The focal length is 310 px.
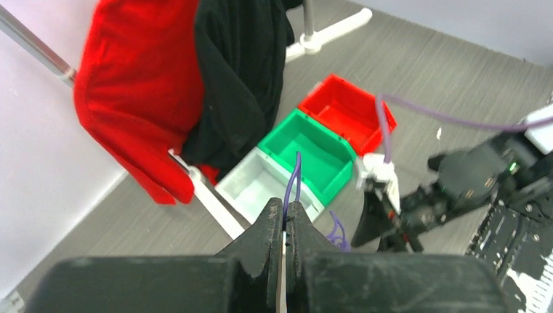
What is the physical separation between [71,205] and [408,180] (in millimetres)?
745

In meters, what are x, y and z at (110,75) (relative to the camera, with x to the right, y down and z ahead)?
(-0.216, -0.106, 0.419)

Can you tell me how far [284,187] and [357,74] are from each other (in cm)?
34.9

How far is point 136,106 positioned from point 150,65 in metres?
0.06

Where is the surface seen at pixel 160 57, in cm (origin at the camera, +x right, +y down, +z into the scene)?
(-17.4, -14.9, 48.1)

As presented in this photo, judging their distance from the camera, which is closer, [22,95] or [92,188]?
[22,95]

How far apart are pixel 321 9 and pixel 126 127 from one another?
0.71m

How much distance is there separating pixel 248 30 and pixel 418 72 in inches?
17.52

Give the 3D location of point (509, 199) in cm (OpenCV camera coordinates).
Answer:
(28.6, 5.3, 37.1)

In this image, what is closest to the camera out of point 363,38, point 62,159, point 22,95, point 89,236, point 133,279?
point 133,279

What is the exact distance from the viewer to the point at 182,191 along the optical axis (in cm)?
58.0

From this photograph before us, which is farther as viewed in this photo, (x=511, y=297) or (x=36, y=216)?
(x=36, y=216)

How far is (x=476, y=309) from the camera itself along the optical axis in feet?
0.10

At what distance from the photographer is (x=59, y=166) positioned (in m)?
0.66

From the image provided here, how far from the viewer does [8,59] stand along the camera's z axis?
0.52 meters

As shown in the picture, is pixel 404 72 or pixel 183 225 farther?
pixel 404 72

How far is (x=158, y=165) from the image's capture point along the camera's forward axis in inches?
20.77

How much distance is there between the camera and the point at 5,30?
0.35 meters

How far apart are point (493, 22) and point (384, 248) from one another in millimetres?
666

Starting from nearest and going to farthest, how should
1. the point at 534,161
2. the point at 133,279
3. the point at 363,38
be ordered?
the point at 133,279 < the point at 534,161 < the point at 363,38

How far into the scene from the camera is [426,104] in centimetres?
71.0

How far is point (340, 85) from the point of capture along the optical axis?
69.7cm

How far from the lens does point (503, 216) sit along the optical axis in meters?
0.57
